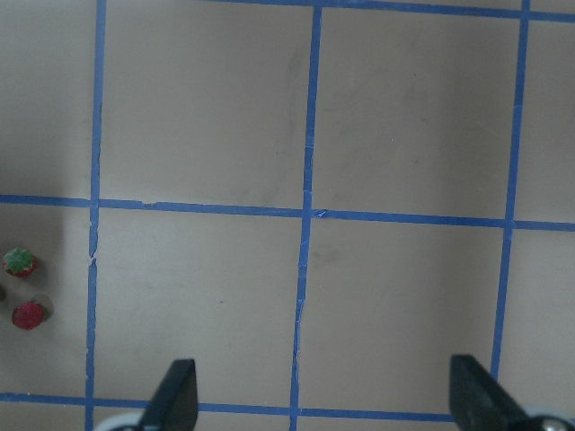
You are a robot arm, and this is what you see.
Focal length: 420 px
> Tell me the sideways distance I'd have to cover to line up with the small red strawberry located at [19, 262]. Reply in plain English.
To be in line with the small red strawberry located at [19, 262], the fingertips should slide 0.310 m to the left.
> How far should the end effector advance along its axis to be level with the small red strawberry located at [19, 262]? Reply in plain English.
In the gripper's forward direction, the gap from the tips to the small red strawberry located at [19, 262] measures 0.291 m.
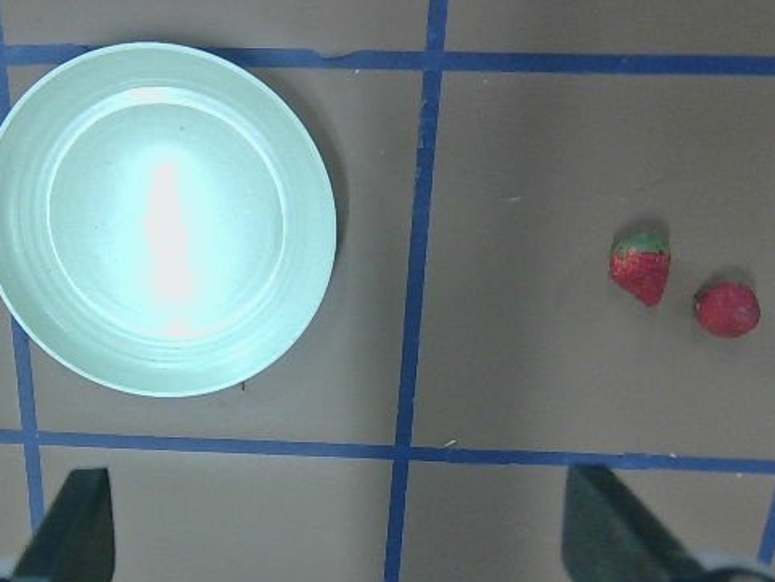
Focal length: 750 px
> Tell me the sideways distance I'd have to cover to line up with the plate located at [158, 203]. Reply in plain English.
To be in line with the plate located at [158, 203], the fingertips should slide 0.089 m to the left.
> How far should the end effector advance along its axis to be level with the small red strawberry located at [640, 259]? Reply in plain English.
In the gripper's forward direction, the gap from the tips to the small red strawberry located at [640, 259] measures 0.256 m.
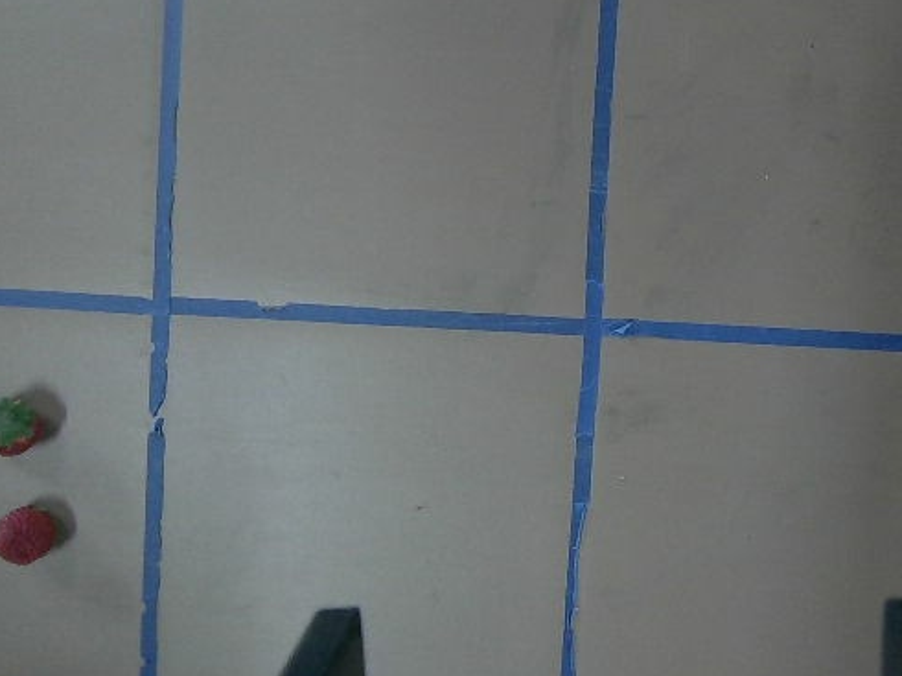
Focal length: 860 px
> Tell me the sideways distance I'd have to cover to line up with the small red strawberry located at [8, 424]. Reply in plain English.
To be in line with the small red strawberry located at [8, 424], the fingertips should slide 0.308 m to the left.
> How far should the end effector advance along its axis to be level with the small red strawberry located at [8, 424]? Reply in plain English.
In the gripper's forward direction, the gap from the tips to the small red strawberry located at [8, 424] measures 0.292 m.
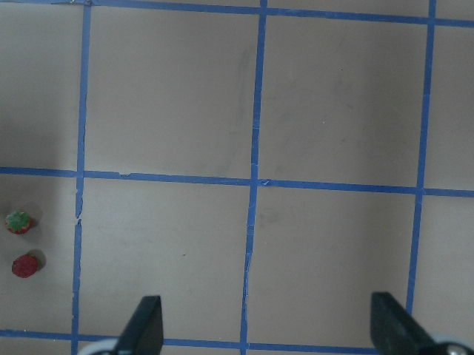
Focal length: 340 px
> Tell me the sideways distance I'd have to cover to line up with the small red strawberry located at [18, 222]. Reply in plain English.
To be in line with the small red strawberry located at [18, 222], the fingertips should slide 0.309 m to the left.
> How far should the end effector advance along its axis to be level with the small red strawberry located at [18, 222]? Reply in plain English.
In the gripper's forward direction, the gap from the tips to the small red strawberry located at [18, 222] measures 0.293 m.
